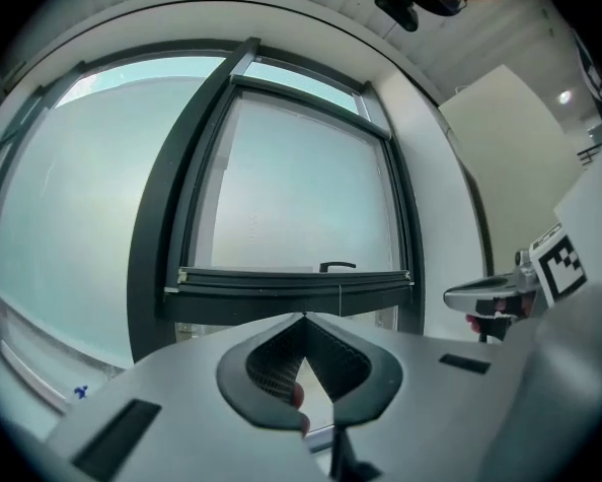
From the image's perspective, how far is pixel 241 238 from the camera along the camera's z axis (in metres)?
0.43

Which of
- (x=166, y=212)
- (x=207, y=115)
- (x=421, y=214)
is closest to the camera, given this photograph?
(x=166, y=212)

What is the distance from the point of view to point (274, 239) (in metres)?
0.47

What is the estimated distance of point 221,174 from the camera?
1.443ft

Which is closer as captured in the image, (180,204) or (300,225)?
(180,204)

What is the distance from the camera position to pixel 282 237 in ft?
1.58

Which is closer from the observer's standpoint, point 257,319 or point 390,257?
point 257,319

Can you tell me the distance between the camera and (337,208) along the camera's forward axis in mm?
583

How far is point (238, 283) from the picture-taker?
13.61 inches

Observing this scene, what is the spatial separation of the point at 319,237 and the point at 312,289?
19.3 cm

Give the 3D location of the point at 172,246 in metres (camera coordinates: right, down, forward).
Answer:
(-0.297, 0.011, 0.295)

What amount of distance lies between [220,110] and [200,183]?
0.29m

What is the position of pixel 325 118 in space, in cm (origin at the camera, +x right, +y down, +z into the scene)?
(11.9, -59.6, 62.1)

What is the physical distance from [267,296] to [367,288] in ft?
1.07

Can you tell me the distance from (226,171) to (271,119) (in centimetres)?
33.3

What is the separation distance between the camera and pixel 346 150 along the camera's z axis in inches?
26.44

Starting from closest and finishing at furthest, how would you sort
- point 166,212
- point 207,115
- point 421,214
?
point 166,212 < point 207,115 < point 421,214

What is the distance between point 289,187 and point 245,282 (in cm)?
34.9

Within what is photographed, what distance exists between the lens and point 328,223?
0.55 metres

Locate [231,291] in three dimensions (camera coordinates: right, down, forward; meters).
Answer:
(-0.164, 0.119, 0.332)

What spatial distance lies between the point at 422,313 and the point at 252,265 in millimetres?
706

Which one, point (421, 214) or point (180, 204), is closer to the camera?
point (180, 204)

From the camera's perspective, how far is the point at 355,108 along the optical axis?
2.667 ft
